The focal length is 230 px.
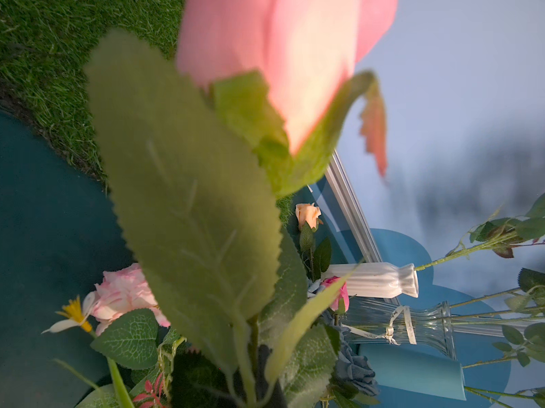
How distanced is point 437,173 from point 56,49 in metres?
0.53

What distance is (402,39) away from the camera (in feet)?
1.10

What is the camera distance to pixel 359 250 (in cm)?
57.6

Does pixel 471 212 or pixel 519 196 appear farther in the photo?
pixel 471 212

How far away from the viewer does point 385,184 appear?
48.1 centimetres

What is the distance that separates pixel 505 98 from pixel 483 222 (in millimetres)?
226

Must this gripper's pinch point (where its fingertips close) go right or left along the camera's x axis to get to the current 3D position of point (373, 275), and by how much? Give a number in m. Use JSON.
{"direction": "right", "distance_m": 0.176}

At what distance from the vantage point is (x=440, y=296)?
26.25 inches

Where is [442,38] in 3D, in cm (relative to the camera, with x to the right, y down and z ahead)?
(21.0, -19.2, 32.5)

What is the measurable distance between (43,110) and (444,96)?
18.36 inches

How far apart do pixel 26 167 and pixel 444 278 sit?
786 millimetres

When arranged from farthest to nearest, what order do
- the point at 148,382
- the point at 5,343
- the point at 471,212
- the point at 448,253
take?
the point at 448,253 → the point at 471,212 → the point at 5,343 → the point at 148,382

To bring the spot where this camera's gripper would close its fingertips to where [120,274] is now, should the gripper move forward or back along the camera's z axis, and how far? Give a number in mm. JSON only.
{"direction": "forward", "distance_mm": 78}

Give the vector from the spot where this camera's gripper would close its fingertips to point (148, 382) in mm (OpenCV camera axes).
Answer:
(-30, -3, -25)

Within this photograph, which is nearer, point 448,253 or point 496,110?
point 496,110

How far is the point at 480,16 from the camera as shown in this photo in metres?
0.30

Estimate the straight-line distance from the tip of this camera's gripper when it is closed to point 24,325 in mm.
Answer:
164

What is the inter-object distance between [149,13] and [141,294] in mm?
262

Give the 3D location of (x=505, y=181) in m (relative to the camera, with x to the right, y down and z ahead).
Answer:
(0.373, -0.033, 0.416)

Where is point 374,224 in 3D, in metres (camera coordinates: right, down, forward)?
(0.232, 0.047, 0.558)

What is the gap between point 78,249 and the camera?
16.4 centimetres

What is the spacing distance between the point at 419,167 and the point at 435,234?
173mm

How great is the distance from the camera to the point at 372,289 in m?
0.40

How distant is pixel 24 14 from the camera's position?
0.16 meters

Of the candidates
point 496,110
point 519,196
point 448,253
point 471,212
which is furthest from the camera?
point 448,253

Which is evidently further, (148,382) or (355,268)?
(355,268)

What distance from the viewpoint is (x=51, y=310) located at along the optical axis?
0.14 metres
